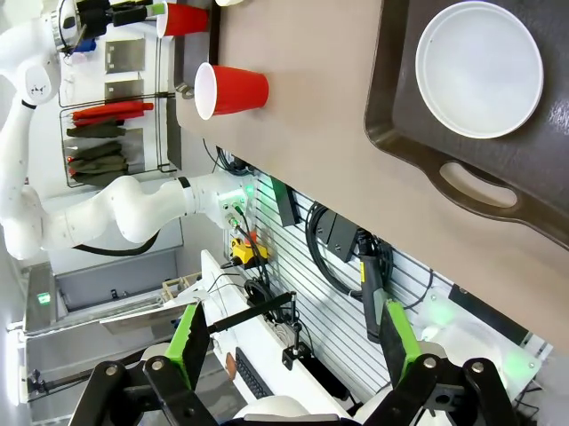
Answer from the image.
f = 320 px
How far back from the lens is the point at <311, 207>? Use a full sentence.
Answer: From the viewpoint of this photo, the point at <311, 207> is 28.2 inches away.
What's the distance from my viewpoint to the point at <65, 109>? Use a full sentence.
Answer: Measured from the camera, the point at <65, 109> is 122.5 inches away.
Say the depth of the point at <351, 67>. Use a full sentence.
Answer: The depth of the point at <351, 67> is 14.6 inches.
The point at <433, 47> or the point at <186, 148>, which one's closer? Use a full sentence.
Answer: Of the point at <186, 148> and the point at <433, 47>, the one in front from the camera's view is the point at <433, 47>.
